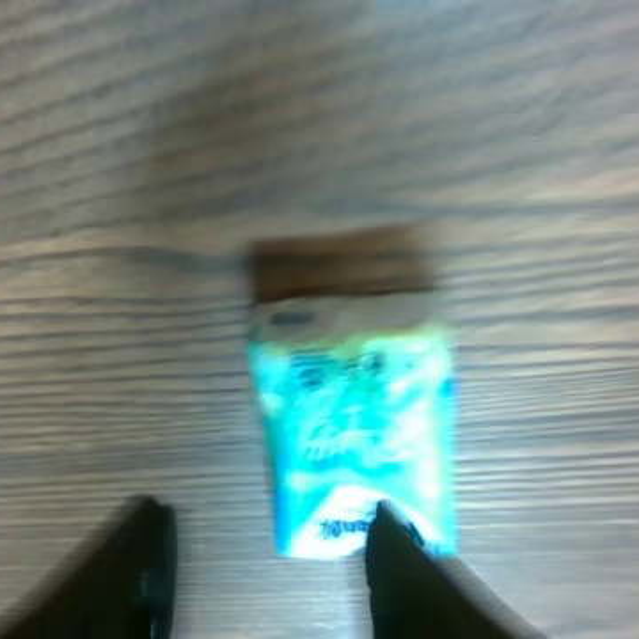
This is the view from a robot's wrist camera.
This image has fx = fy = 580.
What forward distance along the approach axis separates the fingertips from the snack packet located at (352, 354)? Roughly is fine. Write numbers in words.
Answer:
fifty-one millimetres
Does the hand's line of travel pass the snack packet at a distance of 37 millimetres or less?
Answer:
yes
